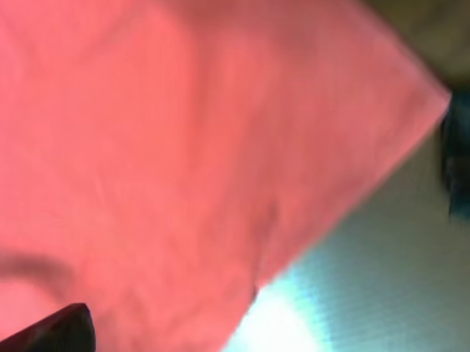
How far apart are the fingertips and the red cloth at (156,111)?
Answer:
17cm
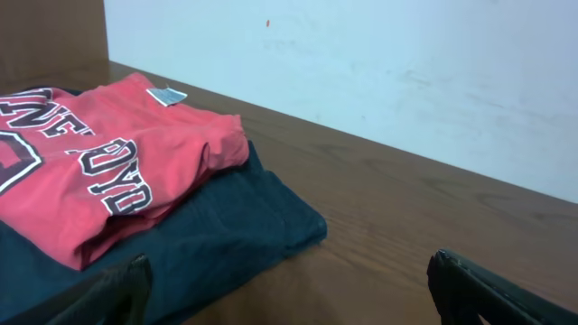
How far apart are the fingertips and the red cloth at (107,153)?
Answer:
20cm
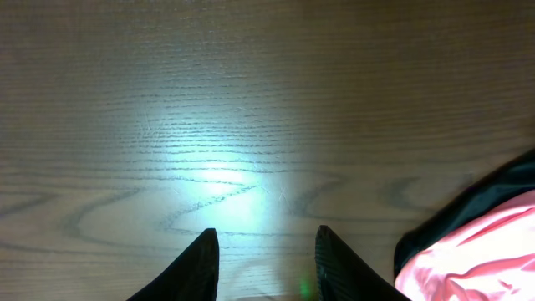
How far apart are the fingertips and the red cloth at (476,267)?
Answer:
35cm
